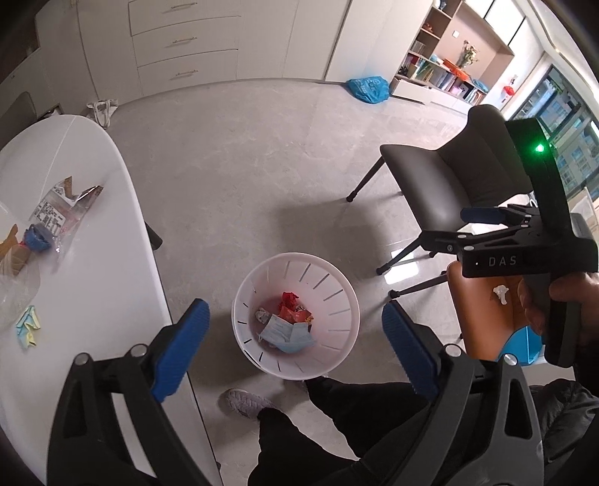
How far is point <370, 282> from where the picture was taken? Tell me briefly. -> About 1.06 m from the camera.
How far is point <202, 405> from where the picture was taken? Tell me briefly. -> About 0.71 m from the camera.
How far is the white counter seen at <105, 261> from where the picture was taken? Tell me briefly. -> About 0.19 m from the camera.
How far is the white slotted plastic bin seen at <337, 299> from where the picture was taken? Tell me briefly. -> About 0.51 m from the camera.
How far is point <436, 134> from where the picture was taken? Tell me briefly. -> About 1.88 m from the camera.
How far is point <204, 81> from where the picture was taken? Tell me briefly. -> About 1.40 m from the camera.
